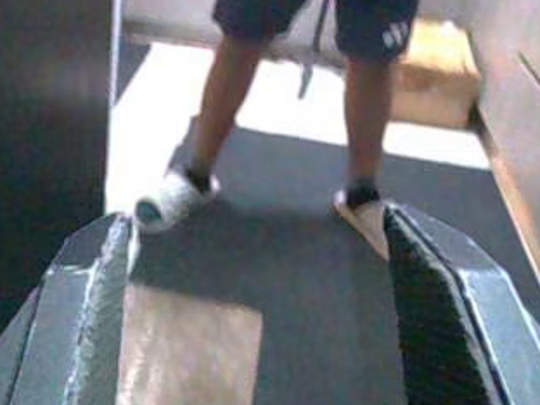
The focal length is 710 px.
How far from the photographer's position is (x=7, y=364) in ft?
0.25

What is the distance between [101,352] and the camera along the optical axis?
8.4 centimetres

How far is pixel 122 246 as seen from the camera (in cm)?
9.7

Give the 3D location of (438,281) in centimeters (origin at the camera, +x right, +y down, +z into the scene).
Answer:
(2.0, 1.0, 9.2)

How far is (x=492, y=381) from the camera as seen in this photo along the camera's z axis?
7.9 centimetres

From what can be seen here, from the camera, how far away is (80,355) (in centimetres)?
7.6

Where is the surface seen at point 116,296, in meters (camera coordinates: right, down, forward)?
(-0.020, 0.013, 0.094)

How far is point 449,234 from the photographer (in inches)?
3.97

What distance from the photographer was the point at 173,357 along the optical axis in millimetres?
1221

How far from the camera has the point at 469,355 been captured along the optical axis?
82 mm

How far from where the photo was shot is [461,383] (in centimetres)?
8.4
